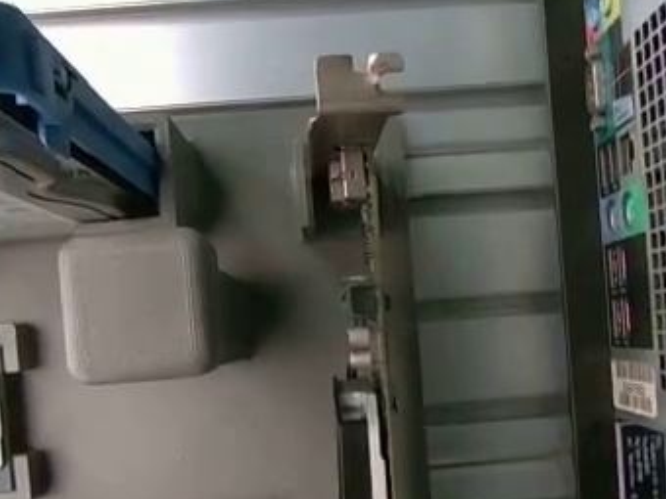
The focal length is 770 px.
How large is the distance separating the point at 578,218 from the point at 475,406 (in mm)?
79

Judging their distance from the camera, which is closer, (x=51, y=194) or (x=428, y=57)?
(x=51, y=194)

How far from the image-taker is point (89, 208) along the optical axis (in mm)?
232

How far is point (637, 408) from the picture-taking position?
0.816 ft

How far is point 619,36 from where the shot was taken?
0.835 ft

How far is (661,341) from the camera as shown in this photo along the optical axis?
0.762 feet

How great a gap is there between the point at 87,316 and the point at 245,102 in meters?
0.168

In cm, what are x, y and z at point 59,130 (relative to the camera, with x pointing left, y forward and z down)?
(5.8, 17.0, -2.5)

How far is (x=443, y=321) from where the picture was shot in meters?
0.292

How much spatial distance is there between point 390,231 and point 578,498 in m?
0.119

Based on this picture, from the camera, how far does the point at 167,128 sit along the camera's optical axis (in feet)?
0.835

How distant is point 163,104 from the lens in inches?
11.87

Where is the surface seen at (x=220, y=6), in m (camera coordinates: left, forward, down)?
(0.042, 0.305, -0.091)

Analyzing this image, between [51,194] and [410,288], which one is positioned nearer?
[51,194]

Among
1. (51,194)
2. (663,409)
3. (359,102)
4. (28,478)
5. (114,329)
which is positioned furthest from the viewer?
(28,478)

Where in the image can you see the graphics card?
(379, 454)

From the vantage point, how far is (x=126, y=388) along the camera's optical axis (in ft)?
0.932

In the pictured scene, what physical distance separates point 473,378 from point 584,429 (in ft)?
0.147
